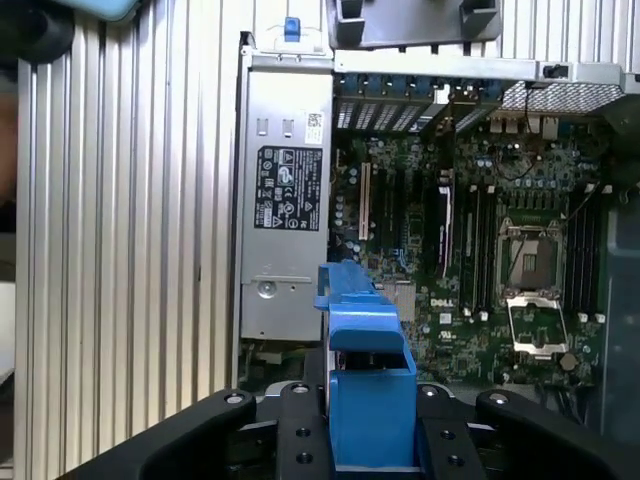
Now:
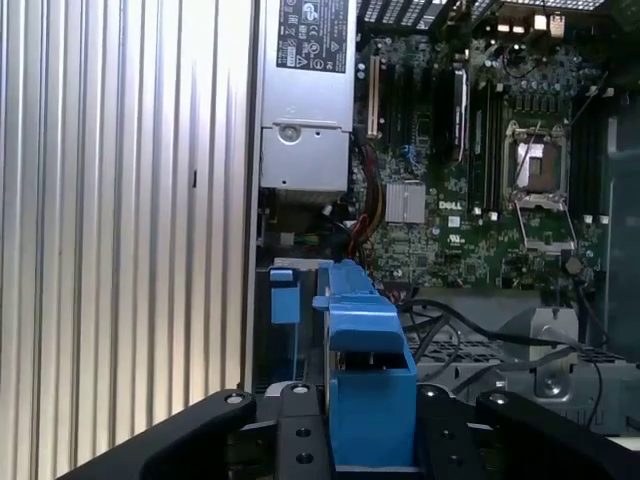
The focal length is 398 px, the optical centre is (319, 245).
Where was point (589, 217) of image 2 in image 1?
[584, 316]
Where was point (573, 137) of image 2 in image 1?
[570, 233]
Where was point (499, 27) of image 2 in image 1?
[491, 129]
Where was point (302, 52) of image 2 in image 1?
[278, 213]
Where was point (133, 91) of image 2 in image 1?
[143, 195]
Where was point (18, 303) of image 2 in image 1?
[46, 387]
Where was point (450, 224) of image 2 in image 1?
[441, 321]
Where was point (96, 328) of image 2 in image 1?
[113, 410]
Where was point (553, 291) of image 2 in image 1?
[547, 385]
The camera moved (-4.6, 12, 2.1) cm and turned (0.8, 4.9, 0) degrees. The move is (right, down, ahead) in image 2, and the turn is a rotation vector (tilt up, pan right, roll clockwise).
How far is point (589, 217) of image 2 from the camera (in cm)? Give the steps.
Same point in image 1: (584, 316)
Lens distortion: small
With the camera's turn undone = (584, 316) rotated by (-0.8, -4.9, 0) degrees = (538, 318)
Parallax in y = 318 − 217 = 101 px
Pixels from centre = 318 − 245 = 73 px
Depth = (focal length × move down − pixels from centre × move ahead) ÷ parallax = (398 × 12 − 73 × 2.1) ÷ 101 = (4776 − 153.3) ÷ 101 = 4622.7 ÷ 101 = 45.8 cm
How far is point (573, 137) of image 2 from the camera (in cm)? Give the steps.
Same point in image 1: (570, 233)
Lens distortion: small
With the camera's turn undone = (570, 233) rotated by (-0.8, -4.9, 0) degrees = (525, 239)
Parallax in y = 239 − 137 = 102 px
Pixels from centre = 239 − 245 = -6 px
Depth = (focal length × move down − pixels from centre × move ahead) ÷ parallax = (398 × 12 − (-6) × 2.1) ÷ 102 = (4776 − (-12.6)) ÷ 102 = 4788.6 ÷ 102 = 46.9 cm
